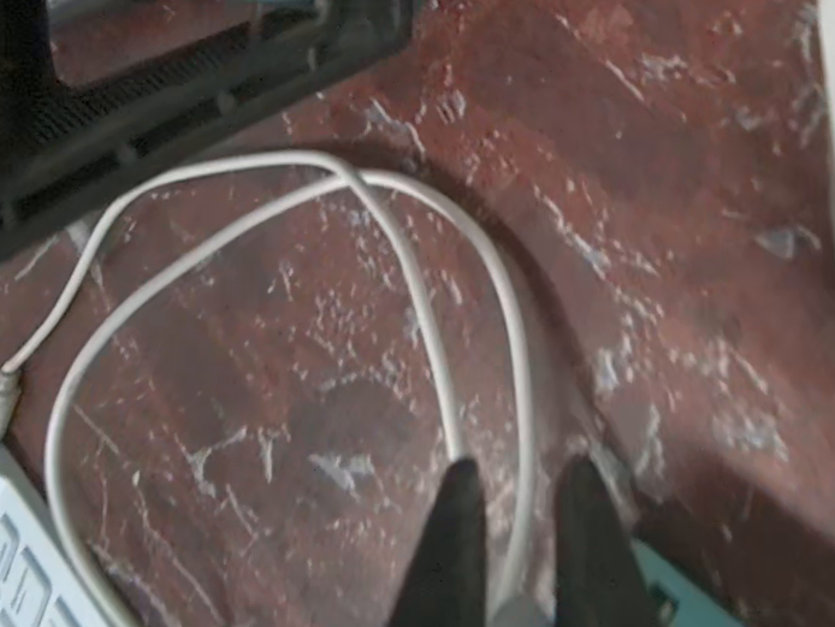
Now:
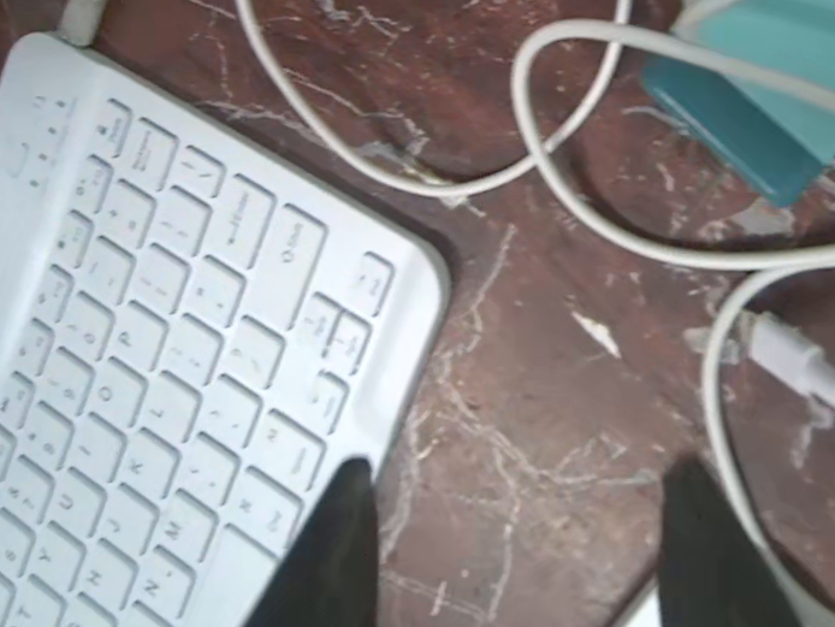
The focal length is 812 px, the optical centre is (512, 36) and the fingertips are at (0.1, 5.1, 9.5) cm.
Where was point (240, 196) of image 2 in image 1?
out of view
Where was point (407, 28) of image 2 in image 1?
[268, 530]
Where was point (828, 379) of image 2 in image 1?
out of view
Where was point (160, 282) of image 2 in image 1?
out of view
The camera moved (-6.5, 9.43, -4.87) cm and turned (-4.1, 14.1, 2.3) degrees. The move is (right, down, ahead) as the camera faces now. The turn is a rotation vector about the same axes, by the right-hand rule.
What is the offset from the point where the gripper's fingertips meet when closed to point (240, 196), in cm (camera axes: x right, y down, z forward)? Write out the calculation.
Same point in image 1: out of view, so can't triangulate
Estimated depth ≈ 22.1 cm
Right of the camera ≈ -7.4 cm
Down from the camera ≈ 4.1 cm
From the fingertips = (right, down, depth) - fingertips = (-7.4, 4.1, 22.1) - (0.1, 5.1, 9.5) = (-7.5, -1.0, 12.6) cm
Would the fingertips close on that exact spot? no
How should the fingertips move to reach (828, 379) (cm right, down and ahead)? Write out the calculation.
Same point in image 1: out of view, so can't triangulate
Estimated depth ≈ 16.7 cm
Right of the camera ≈ 6.5 cm
Down from the camera ≈ 6.6 cm
From the fingertips = (right, down, depth) - fingertips = (6.5, 6.6, 16.7) - (0.1, 5.1, 9.5) = (6.4, 1.5, 7.2) cm
Would the fingertips close on that exact spot? no
